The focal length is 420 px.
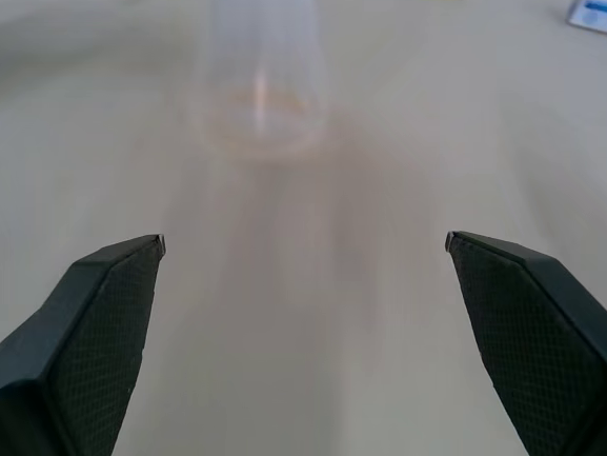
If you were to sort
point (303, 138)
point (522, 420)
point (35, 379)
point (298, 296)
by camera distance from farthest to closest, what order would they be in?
point (303, 138) > point (298, 296) > point (522, 420) > point (35, 379)

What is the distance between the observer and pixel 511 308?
0.252 feet

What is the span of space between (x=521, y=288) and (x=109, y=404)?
0.243 feet

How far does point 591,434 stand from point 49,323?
8.1cm

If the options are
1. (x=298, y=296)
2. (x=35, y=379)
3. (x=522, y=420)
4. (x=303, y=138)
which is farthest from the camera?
(x=303, y=138)

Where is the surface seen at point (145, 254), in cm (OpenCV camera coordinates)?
(-3.5, 0.6, 9.0)

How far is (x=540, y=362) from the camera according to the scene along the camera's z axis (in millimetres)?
69

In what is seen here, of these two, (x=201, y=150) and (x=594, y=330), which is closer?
(x=594, y=330)

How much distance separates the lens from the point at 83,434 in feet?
0.20

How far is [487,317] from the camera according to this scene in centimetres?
8.6

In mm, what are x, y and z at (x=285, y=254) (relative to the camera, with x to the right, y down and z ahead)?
(-9, 13, 208)

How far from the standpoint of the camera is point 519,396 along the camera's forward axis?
7.5 cm

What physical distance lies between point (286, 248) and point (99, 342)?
0.484 feet

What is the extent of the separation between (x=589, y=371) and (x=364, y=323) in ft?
0.42

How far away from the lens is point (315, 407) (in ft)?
0.52

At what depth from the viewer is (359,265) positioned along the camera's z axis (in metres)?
0.21

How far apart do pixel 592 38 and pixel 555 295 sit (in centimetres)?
54.6

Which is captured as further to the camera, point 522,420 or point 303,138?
point 303,138

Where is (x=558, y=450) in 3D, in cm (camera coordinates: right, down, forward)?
(4.0, 3.5, 6.6)

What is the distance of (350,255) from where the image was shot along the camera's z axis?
0.21 meters

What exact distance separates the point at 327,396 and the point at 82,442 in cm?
11.4

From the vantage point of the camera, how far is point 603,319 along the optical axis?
0.06 metres
